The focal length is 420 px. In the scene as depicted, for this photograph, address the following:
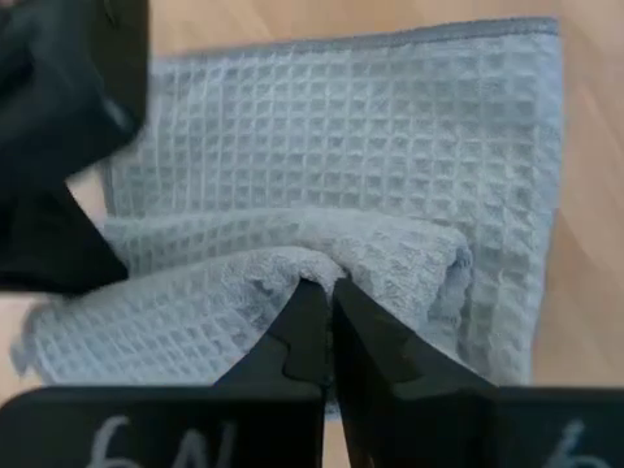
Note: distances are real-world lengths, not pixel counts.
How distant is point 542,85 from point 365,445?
0.109m

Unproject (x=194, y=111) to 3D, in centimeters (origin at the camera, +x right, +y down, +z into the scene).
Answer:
(-4.6, -4.8, 16.0)

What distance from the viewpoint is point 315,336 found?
0.073 meters

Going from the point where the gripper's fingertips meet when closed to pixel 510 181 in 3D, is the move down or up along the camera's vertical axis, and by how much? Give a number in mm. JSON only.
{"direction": "up", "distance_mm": 34}

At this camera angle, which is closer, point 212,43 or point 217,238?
point 217,238

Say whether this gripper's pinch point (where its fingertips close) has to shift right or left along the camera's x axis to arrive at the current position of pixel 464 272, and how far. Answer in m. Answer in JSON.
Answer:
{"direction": "right", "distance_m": 0.041}

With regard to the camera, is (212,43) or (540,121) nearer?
(540,121)

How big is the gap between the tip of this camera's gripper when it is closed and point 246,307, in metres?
0.032

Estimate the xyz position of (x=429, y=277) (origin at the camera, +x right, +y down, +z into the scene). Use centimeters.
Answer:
(3.3, 1.2, 11.9)

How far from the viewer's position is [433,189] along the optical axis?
13.3cm

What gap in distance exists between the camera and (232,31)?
18.1 cm

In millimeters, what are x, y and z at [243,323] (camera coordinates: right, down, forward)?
(-22, 28, 131)

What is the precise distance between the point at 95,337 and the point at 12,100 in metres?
0.099

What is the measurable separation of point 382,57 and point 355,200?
4.9cm

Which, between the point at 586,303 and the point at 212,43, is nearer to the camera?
the point at 586,303

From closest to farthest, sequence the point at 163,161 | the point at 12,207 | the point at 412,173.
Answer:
the point at 12,207, the point at 412,173, the point at 163,161

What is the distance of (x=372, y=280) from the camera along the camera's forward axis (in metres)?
0.117

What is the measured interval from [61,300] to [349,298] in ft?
0.410

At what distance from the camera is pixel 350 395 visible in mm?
84

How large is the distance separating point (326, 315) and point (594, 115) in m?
0.106

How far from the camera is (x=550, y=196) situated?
12.4 cm

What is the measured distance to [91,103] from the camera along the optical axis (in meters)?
0.076

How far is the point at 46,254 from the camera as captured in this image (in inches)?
5.12

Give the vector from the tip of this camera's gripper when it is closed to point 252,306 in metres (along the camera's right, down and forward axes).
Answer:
(-0.023, 0.003, 0.019)

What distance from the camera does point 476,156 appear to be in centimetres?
13.0

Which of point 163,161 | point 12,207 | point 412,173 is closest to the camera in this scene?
point 12,207

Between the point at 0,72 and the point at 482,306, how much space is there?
0.439 ft
